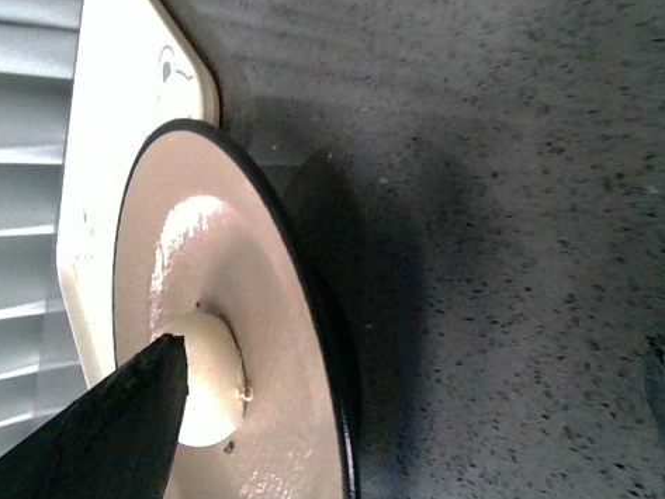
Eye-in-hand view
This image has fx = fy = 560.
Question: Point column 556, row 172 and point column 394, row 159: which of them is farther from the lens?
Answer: point column 394, row 159

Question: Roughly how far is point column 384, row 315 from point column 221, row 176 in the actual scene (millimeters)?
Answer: 76

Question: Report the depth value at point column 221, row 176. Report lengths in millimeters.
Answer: 201

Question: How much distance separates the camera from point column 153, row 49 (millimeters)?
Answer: 363

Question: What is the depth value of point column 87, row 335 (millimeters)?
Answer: 561

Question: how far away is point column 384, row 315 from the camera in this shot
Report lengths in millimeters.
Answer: 199

